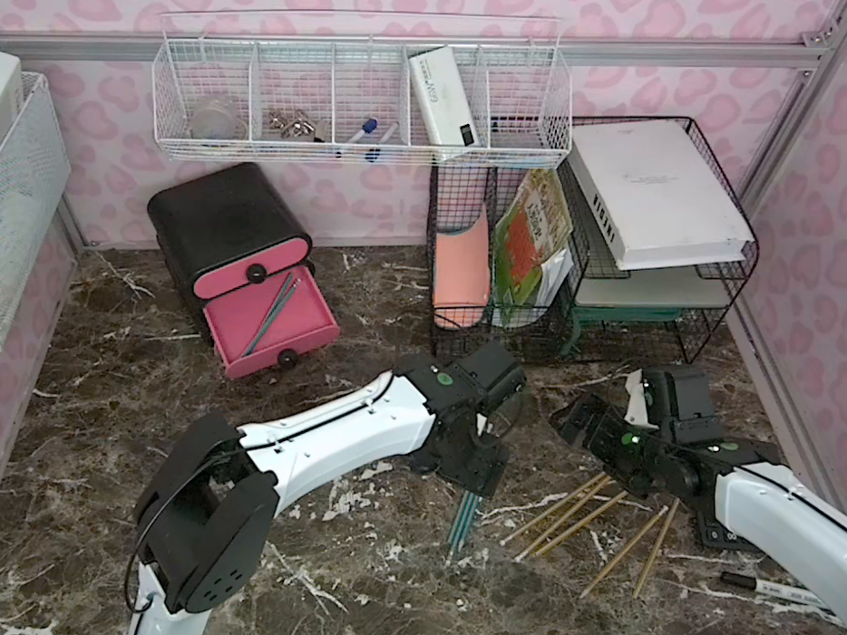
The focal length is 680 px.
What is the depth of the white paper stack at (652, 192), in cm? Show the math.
Opposite edges: (578, 199), (725, 186)
True size ≈ 20.0 cm
Size in pixels = sqrt((725 - 578)^2 + (199 - 186)^2) = 148 px
Distance from the camera = focal length * true size / size in pixels = 680 * 20.0 / 148 = 91.9 cm
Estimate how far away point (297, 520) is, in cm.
90.9
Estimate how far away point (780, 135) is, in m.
1.07
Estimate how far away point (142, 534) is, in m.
0.53
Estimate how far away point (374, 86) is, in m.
0.99
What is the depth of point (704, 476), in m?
0.63
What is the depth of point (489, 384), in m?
0.69
